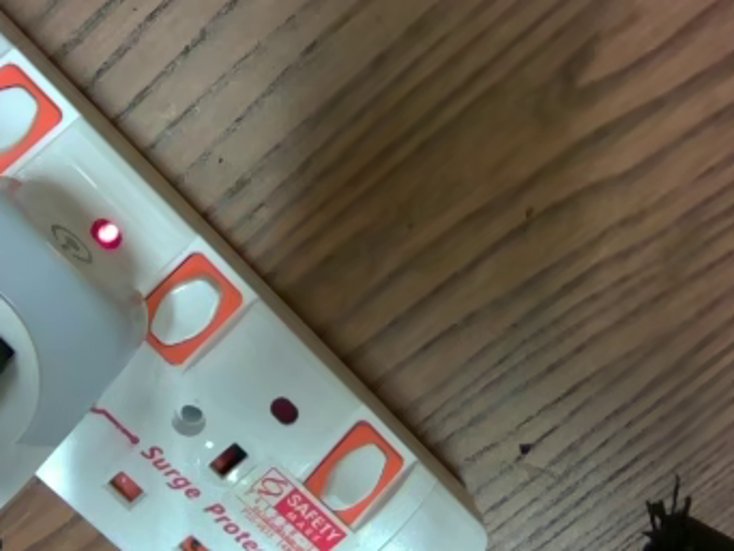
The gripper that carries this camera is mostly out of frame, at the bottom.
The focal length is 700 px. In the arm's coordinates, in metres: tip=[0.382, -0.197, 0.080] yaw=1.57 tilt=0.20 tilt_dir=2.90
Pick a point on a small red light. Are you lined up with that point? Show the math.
Small red light: pixel (108, 230)
Spot straight below the gripper: (301, 381)
Offset right in the image ≈ -0.041 m
Offset up in the image ≈ 0.034 m
Image right, in the arm's axes = (cos(yaw), sin(yaw)) = (cos(1.57), sin(1.57)) = (0.001, 1.000)
Image up, in the arm's axes = (-sin(yaw), cos(yaw)) = (-1.000, 0.001)
Move = offset right × image right + offset up × image up = -0.041 × (0.001, 1.000) + 0.034 × (-1.000, 0.001) = (-0.034, -0.041) m
Target = tip + move = (0.382, -0.197) + (-0.034, -0.041) = (0.348, -0.238) m
Length of the move = √((-0.034)² + (-0.041)²) = 0.053 m
Lined up (within 0.02 m)? 0.053 ≥ 0.02, so no
